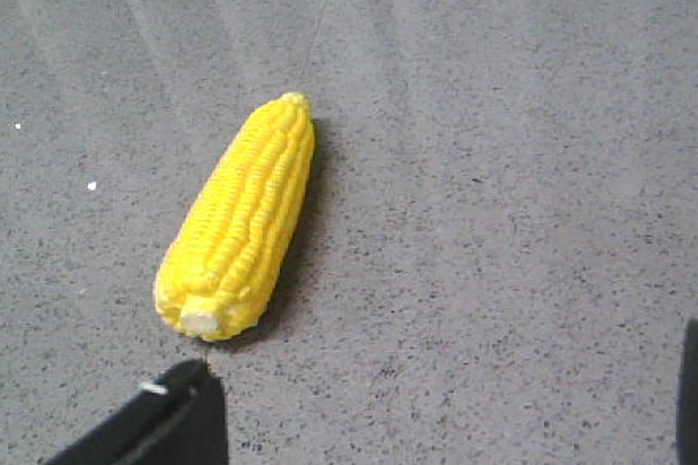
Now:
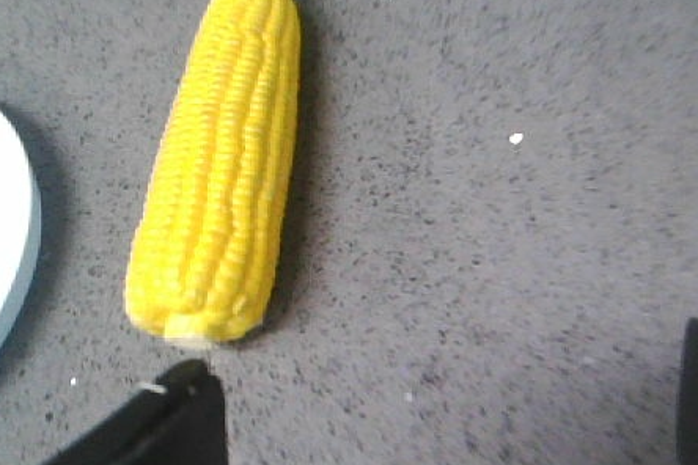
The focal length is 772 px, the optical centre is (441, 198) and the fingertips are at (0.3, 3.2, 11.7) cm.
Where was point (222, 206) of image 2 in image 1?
[243, 224]
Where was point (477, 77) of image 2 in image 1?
[444, 183]
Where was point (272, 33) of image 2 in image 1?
[295, 134]
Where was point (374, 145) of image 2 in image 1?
[361, 223]
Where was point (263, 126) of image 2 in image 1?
[280, 184]
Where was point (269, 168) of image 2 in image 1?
[281, 212]
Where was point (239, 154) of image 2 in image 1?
[260, 196]
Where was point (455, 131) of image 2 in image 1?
[424, 215]
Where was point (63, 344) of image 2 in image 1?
[84, 349]
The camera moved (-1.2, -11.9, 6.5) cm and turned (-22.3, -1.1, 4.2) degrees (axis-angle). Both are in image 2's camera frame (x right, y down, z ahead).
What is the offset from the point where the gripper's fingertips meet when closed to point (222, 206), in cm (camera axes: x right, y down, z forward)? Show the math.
Match in image 1: (243, 224)
Lens distortion: small
Corrected for the turn = (243, 224) rotated by (22.3, 1.1, -4.2) degrees = (238, -72)
Disparity in y = -72 − 206 = -278 px
Pixels from centre = -72 − 198 = -270 px
Depth = (focal length × move down − pixels from centre × move ahead) ÷ disparity = (772 × (-11.9) − (-270) × 6.5) ÷ (-278) = (-9186.8 − (-1755)) ÷ (-278) = -7431.8 ÷ (-278) = 26.7 cm
Right of the camera = (x − centre x) × depth ÷ focal length = (222 − 441) × 26.7 ÷ 772 = -7.6 cm
Down from the camera = (y − centre y) × depth ÷ focal length = (206 − 198) × 26.7 ÷ 772 = 0.3 cm
Offset = (right, down, depth) − fingertips = (-7.6, 0.3, 26.7) − (0.3, 3.2, 11.7) = (-7.9, -2.9, 15.0) cm
Would closing now pinch that exact spot? no
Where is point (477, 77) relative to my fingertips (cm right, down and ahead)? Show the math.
Match in image 1: (444, 183)
Lens distortion: small
Corrected for the turn = (444, 183) rotated by (22.3, 1.1, -4.2) degrees = (447, -137)
Disparity in y = -137 − 77 = -214 px
Pixels from centre = -137 − 198 = -335 px
Depth = (focal length × move down − pixels from centre × move ahead) ÷ disparity = (772 × (-11.9) − (-335) × 6.5) ÷ (-214) = (-9186.8 − (-2177.5)) ÷ (-214) = -7009.3 ÷ (-214) = 32.8 cm
Right of the camera = (x − centre x) × depth ÷ focal length = (477 − 441) × 32.8 ÷ 772 = 1.5 cm
Down from the camera = (y − centre y) × depth ÷ focal length = (77 − 198) × 32.8 ÷ 772 = -5.1 cm
Offset = (right, down, depth) − fingertips = (1.5, -5.1, 32.8) − (0.3, 3.2, 11.7) = (1.2, -8.3, 21.1) cm
Would closing now pinch that exact spot? no
